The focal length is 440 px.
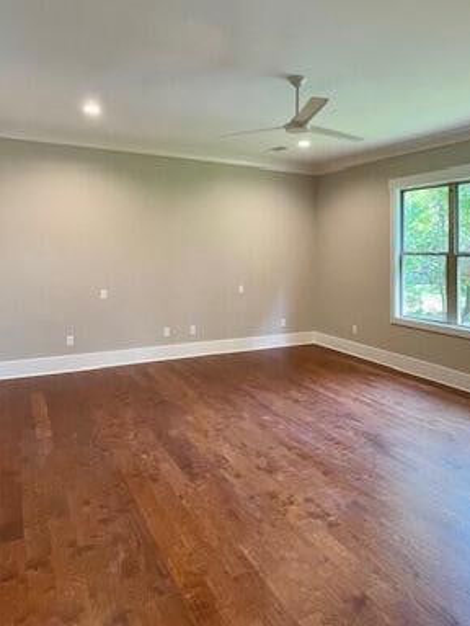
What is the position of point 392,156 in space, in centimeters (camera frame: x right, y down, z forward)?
(210, -210, 561)

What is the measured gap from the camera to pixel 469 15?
2.31 meters

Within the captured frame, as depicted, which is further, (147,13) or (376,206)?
(376,206)

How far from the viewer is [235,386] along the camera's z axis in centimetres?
508

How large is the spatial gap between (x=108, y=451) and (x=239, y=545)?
54.1 inches

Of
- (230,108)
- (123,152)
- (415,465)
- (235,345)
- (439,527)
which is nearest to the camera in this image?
(439,527)

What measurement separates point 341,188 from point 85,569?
572 cm

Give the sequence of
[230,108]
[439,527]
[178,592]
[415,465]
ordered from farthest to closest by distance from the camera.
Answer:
[230,108]
[415,465]
[439,527]
[178,592]

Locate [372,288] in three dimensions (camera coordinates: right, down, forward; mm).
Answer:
(1908, -389, 6170)

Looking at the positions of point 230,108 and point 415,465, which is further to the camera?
point 230,108

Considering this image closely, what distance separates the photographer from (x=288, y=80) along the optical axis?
3350 millimetres

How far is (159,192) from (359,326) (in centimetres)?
340

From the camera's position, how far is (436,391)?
5.01 meters

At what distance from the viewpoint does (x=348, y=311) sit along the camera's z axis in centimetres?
666

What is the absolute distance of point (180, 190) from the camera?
5.95 metres

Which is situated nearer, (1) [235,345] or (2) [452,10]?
(2) [452,10]

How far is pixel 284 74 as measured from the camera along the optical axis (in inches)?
127

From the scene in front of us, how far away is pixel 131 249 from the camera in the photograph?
574cm

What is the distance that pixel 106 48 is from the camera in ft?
9.13

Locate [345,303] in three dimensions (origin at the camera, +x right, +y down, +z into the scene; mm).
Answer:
(1647, -205, 6705)

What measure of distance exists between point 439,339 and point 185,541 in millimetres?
3940

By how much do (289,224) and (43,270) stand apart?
12.0 feet

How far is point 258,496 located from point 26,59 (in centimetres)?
340
